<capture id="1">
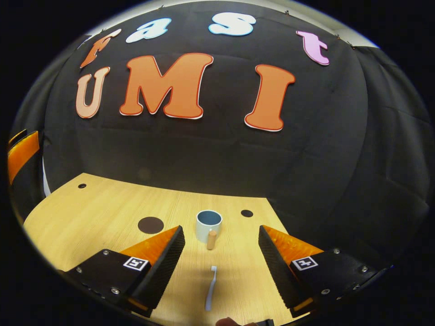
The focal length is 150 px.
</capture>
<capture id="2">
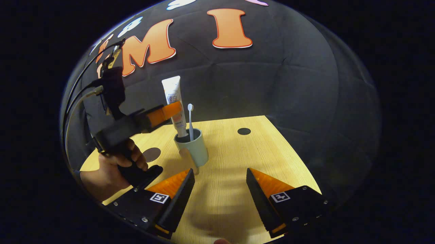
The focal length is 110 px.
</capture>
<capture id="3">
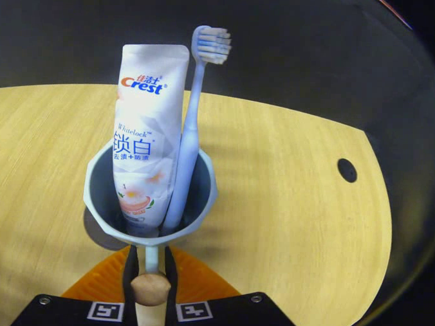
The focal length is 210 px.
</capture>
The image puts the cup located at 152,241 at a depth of 0.10 m.
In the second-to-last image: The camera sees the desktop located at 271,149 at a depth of 0.31 m.
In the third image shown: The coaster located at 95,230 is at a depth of 0.17 m.
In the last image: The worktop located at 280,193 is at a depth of 0.25 m.
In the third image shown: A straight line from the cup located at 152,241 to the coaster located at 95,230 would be 0.12 m long.
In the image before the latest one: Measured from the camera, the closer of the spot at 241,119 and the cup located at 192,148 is the cup located at 192,148.
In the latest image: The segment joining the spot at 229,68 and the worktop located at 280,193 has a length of 0.23 m.
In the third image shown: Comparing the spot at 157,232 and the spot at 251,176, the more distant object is the spot at 251,176.
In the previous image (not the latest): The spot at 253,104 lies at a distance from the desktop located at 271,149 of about 0.28 m.
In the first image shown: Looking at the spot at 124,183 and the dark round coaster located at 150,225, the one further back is the spot at 124,183.
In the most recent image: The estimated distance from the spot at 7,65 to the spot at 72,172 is 0.37 m.
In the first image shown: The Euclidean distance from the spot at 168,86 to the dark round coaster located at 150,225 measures 0.56 m.
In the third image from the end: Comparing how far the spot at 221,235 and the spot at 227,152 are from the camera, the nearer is the spot at 221,235.
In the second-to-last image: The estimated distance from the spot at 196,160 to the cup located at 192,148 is 0.05 m.
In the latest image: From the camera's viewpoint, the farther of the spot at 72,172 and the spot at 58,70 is the spot at 58,70.
